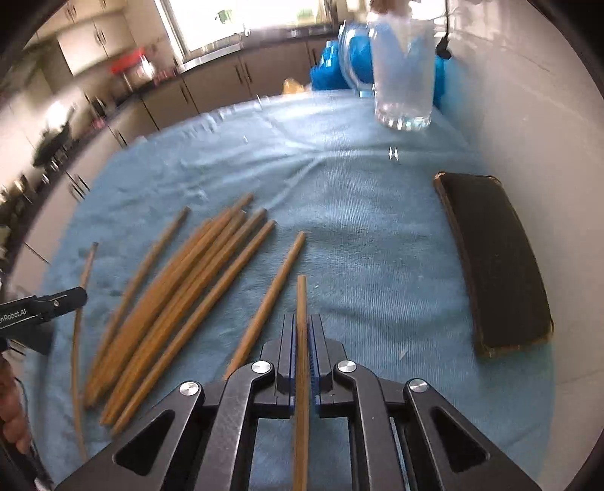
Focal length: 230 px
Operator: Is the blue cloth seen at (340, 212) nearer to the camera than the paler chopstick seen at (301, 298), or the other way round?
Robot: The paler chopstick is nearer the lens.
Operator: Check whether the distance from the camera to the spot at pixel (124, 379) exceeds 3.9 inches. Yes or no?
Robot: yes
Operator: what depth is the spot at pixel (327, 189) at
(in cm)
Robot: It's 19.4 centimetres away.
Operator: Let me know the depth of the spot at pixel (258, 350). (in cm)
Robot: It's roughly 13.5 centimetres from the lens.
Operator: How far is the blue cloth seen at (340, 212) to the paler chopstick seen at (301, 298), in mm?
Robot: About 79 millimetres apart.
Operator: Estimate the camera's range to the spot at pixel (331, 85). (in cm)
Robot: I'd say 46.9 centimetres.
